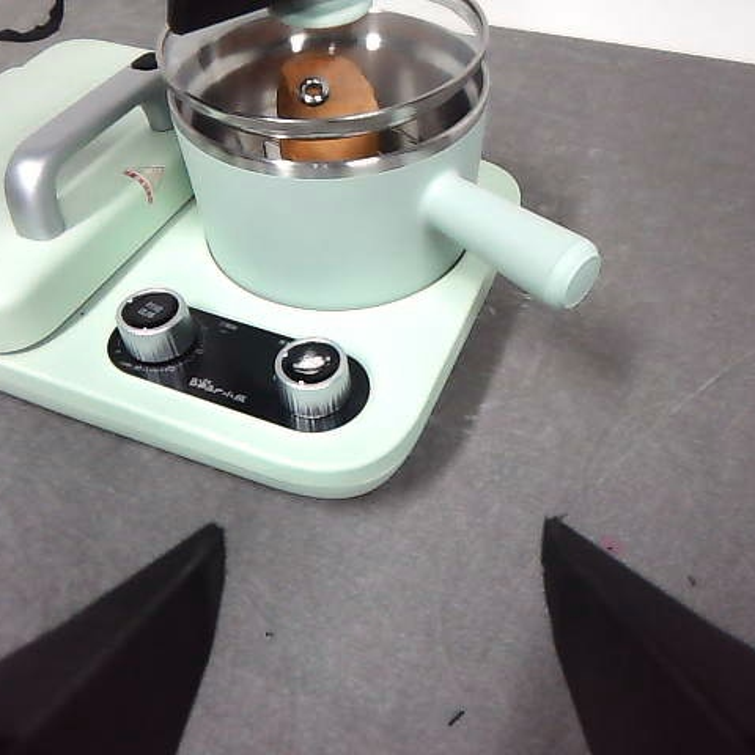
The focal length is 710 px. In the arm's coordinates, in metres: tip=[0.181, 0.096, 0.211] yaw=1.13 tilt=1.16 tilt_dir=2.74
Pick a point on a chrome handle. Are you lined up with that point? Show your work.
Chrome handle: at (32, 172)
Where the gripper would land if it went straight down: below the image
Error right in the image ≈ -0.170 m
Error up in the image ≈ 0.238 m
Image right, in the arm's axes = (cos(yaw), sin(yaw)) = (cos(1.13), sin(1.13)) = (0.427, 0.904)
Image up, in the arm's axes = (-sin(yaw), cos(yaw)) = (-0.904, 0.427)
Move = error right × image right + error up × image up = -0.170 × (0.427, 0.904) + 0.238 × (-0.904, 0.427) = (-0.288, -0.052) m
New position = tip + move = (0.181, 0.096) + (-0.288, -0.052) = (-0.107, 0.044) m
Length of the move = √((-0.288)² + (-0.052)²) = 0.293 m
Lined up (within 0.02 m)? 0.293 ≥ 0.02, so no
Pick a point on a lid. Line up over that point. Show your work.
Lid: at (309, 69)
Where the gripper would land if it went straight down: below the image
Error right in the image ≈ -0.039 m
Error up in the image ≈ 0.286 m
Image right, in the arm's axes = (cos(yaw), sin(yaw)) = (cos(1.13), sin(1.13)) = (0.427, 0.904)
Image up, in the arm's axes = (-sin(yaw), cos(yaw)) = (-0.904, 0.427)
Move = error right × image right + error up × image up = -0.039 × (0.427, 0.904) + 0.286 × (-0.904, 0.427) = (-0.275, 0.087) m
New position = tip + move = (0.181, 0.096) + (-0.275, 0.087) = (-0.094, 0.183) m
Length of the move = √((-0.275)² + 0.087²) = 0.288 m
Lined up before the move (within 0.02 m)? 0.288 ≥ 0.02, so no
